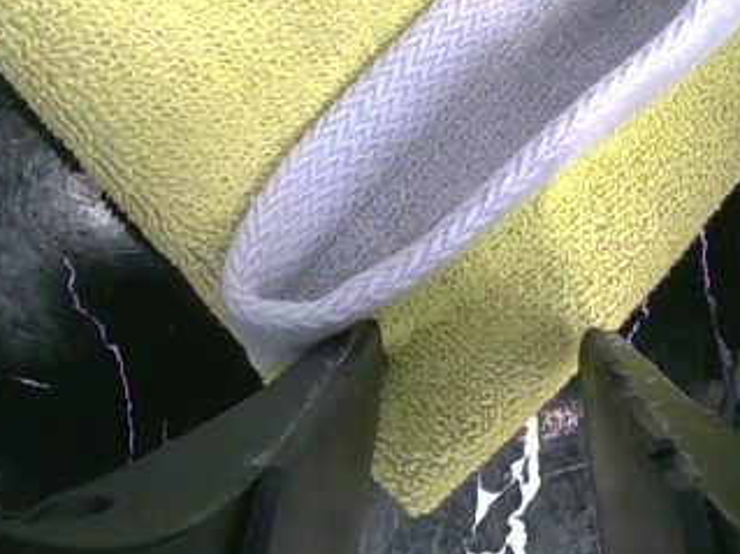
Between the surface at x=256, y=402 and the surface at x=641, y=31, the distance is 9.7 cm.
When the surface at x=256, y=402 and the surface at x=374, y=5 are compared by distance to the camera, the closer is the surface at x=256, y=402.
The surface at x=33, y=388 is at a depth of 13.9 cm.
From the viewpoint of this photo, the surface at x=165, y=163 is 13.2 cm away.
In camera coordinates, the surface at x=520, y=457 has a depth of 17.5 cm.
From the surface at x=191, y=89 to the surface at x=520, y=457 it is 9.3 cm.
